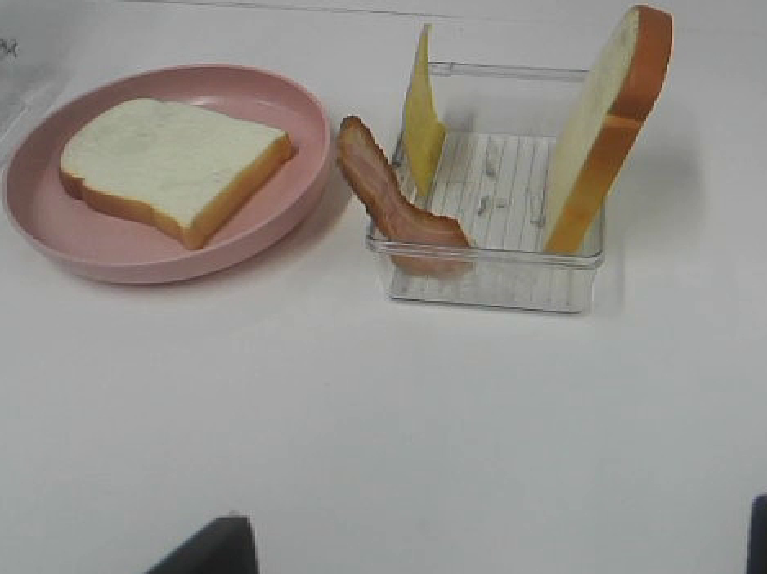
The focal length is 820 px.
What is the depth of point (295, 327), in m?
0.467
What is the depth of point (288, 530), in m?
0.384
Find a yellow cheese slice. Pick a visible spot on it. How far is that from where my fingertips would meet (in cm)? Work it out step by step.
Where the fingertips would meet: pixel (492, 561), depth: about 12.0 cm
Yellow cheese slice: pixel (422, 130), depth: about 53.1 cm
Forward = object depth - fingertip depth = 53.1 - 12.0 = 41.1 cm
Right of the fingertips: about -4.5 cm
Down from the fingertips: about -17.3 cm
Straight-line distance = sqrt(forward^2 + right^2 + down^2) = sqrt(41.1^2 + (-4.5)^2 + (-17.3)^2) = 44.8 cm
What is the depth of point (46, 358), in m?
0.454
